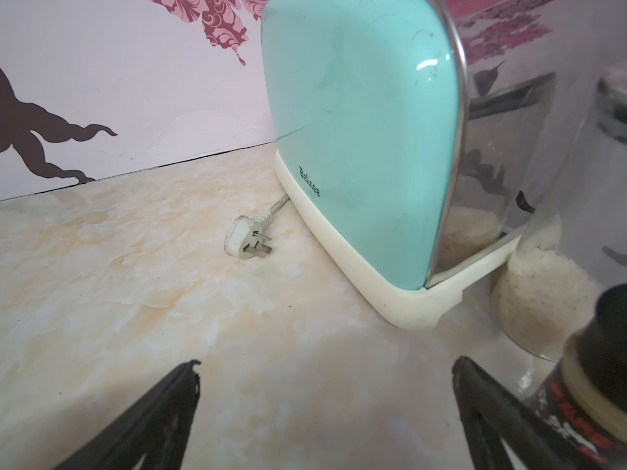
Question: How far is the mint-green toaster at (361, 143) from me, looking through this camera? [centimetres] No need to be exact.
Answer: 15

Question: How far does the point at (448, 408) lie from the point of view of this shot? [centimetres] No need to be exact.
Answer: 16

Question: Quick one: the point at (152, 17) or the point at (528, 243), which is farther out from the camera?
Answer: point at (152, 17)

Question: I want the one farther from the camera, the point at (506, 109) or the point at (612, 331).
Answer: point at (506, 109)

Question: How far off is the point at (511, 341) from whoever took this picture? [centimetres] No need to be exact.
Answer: 18

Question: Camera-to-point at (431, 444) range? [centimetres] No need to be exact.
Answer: 15

